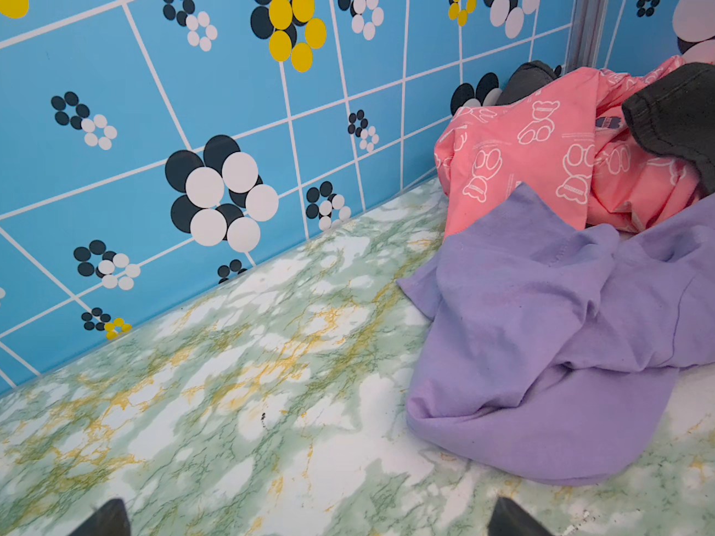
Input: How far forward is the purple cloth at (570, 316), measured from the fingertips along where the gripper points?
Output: 19.2 centimeters
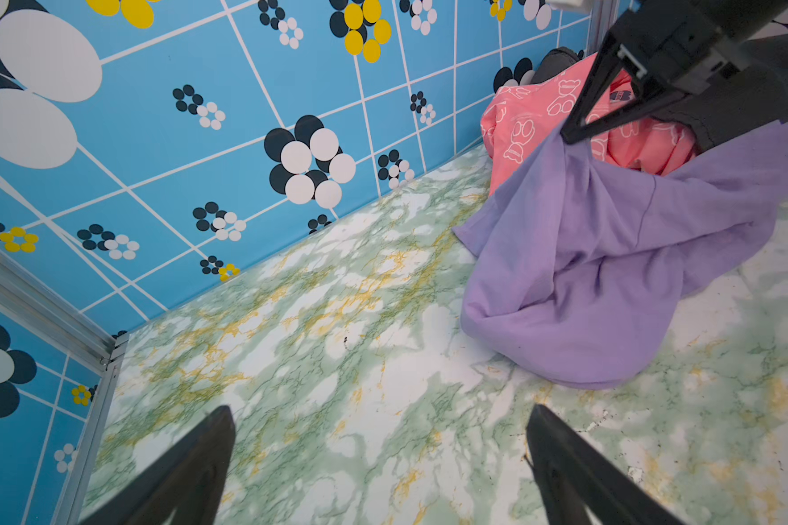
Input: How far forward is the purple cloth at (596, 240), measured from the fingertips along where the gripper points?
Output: 19.6 centimeters
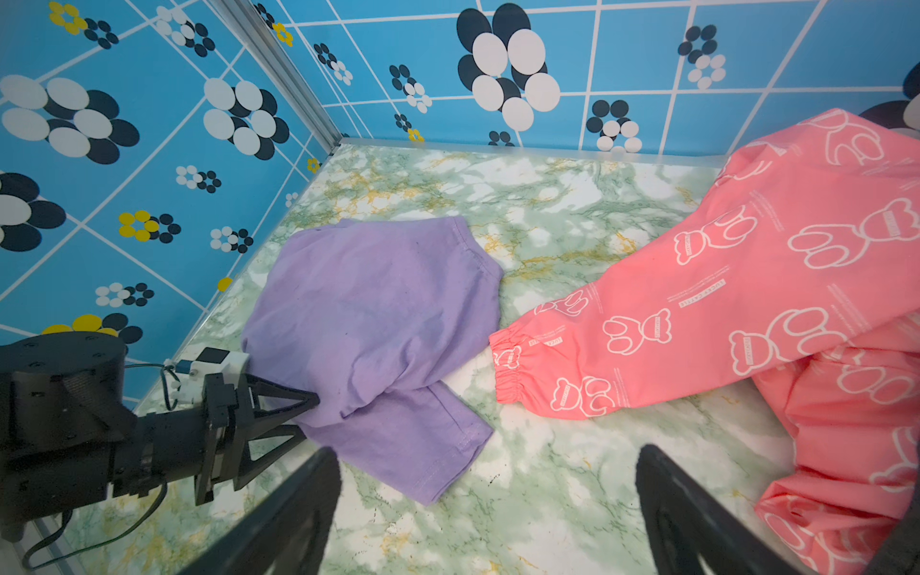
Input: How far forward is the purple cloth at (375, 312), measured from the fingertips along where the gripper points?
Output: 29.7 centimeters
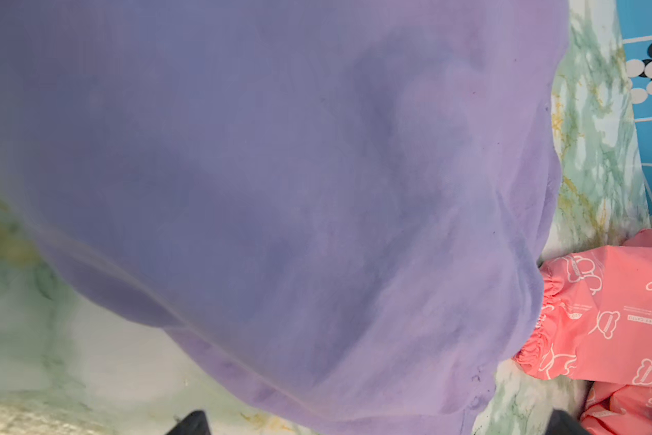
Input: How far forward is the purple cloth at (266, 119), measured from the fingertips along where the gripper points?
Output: 4.3 centimeters
